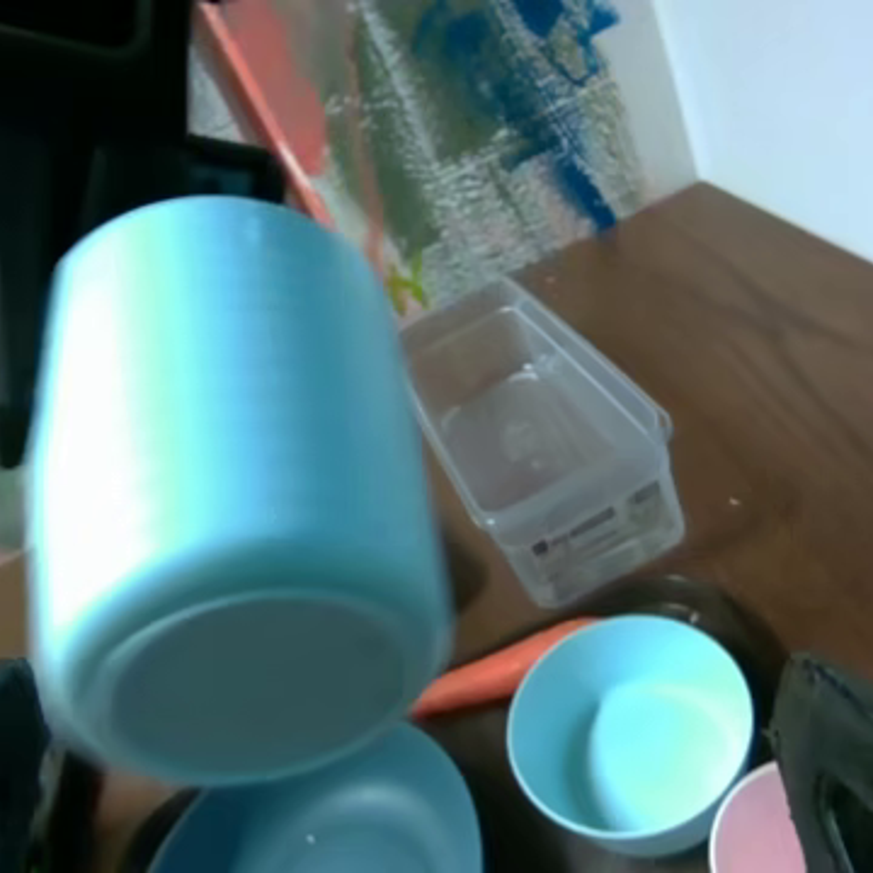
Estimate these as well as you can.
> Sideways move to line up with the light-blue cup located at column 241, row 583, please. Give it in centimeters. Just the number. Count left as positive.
2.1
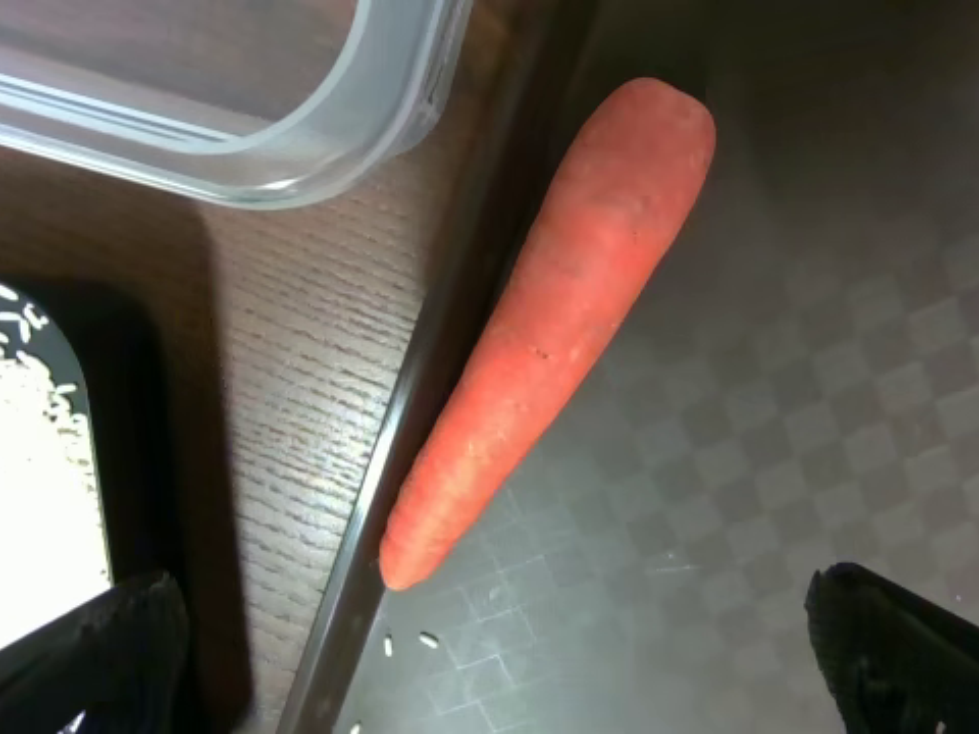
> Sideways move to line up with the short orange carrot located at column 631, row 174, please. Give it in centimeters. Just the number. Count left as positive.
-2.8
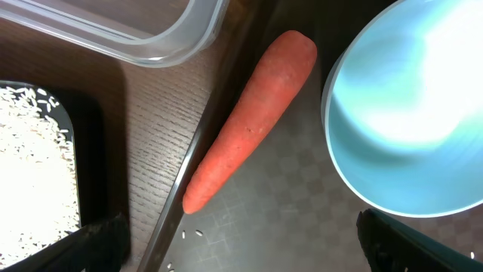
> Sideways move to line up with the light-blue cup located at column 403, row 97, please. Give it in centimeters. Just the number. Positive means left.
-11.0
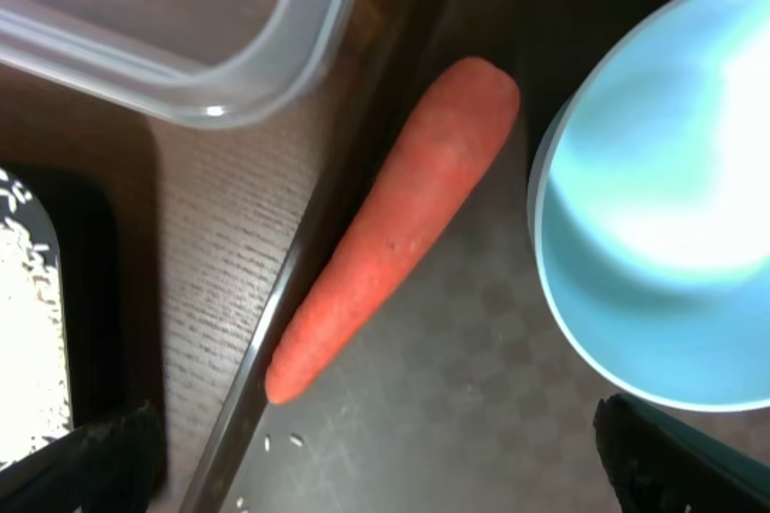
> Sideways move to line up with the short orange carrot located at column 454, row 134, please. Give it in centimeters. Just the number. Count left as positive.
-2.3
